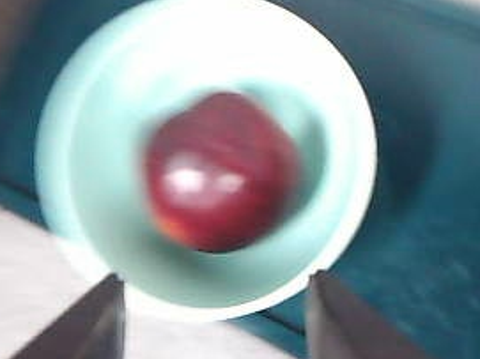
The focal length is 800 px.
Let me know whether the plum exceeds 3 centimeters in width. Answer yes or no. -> Yes
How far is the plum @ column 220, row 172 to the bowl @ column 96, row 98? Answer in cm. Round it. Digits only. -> 6
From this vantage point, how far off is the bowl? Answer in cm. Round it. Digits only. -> 32
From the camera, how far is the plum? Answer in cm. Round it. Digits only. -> 29
